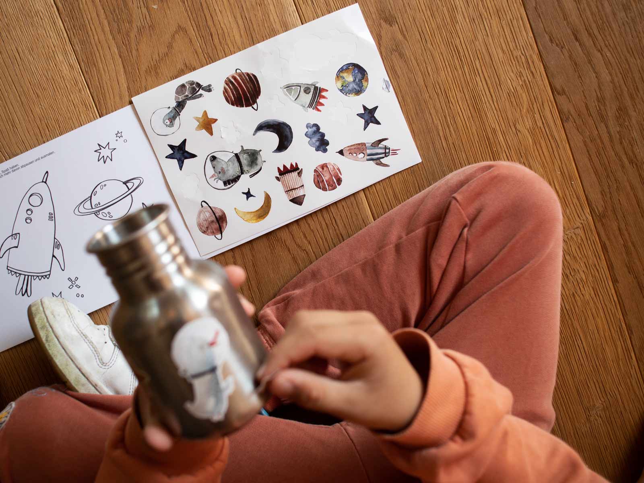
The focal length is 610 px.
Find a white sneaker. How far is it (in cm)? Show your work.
Pixel: (80, 348)
Edges: (34, 302), (130, 393)
Apparent size = sqrt((130 - 34)^2 + (393 - 302)^2) = 132 px
Actual size ≈ 11.5 cm
Distance = focal length * actual size / apparent size = 610 * 11.5 / 132 = 53.1 cm
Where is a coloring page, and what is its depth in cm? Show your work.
Pixel: (277, 131)
Edges: (167, 180), (388, 81)
Apparent size = sqrt((388 - 167)^2 + (180 - 81)^2) = 242 px
Actual size ≈ 22.9 cm
Distance = focal length * actual size / apparent size = 610 * 22.9 / 242 = 57.7 cm
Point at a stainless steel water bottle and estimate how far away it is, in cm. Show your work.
Pixel: (180, 327)
Edges: (124, 218), (234, 429)
Apparent size = sqrt((234 - 124)^2 + (429 - 218)^2) = 238 px
Actual size ≈ 10.9 cm
Distance = focal length * actual size / apparent size = 610 * 10.9 / 238 = 27.9 cm
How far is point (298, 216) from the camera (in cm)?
59.1
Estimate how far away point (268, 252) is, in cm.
59.4
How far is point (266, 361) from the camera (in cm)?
30.6
